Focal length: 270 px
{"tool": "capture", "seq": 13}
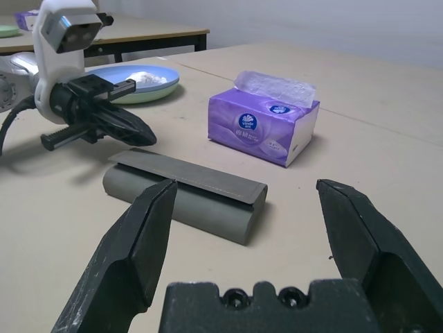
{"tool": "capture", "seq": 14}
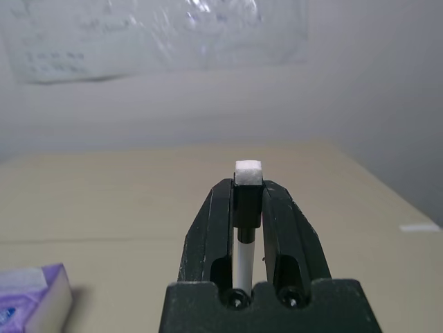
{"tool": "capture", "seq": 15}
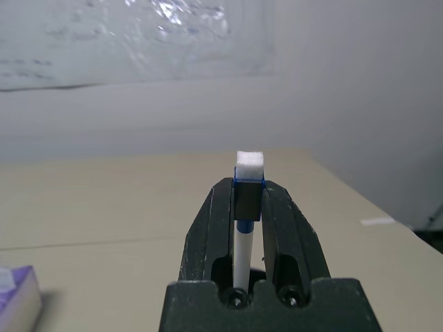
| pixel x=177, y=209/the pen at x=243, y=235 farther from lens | Pixel x=177, y=209. |
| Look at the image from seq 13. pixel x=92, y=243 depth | 22.3 centimetres. |
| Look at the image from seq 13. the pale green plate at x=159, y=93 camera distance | 49.7 centimetres. |
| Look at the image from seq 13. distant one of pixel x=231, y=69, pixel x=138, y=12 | Pixel x=138, y=12. |
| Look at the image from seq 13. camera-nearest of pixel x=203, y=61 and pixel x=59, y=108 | Pixel x=59, y=108. |
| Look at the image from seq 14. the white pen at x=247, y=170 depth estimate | 12.3 centimetres. |
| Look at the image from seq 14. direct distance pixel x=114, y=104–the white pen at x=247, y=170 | 137.0 centimetres. |
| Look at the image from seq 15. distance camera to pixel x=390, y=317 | 30.2 centimetres. |
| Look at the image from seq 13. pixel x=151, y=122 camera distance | 43.4 centimetres. |
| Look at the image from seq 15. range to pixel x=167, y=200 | 63.5 centimetres. |
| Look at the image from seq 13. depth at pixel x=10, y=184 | 28.4 centimetres. |
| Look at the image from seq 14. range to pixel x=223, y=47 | 124.9 centimetres. |
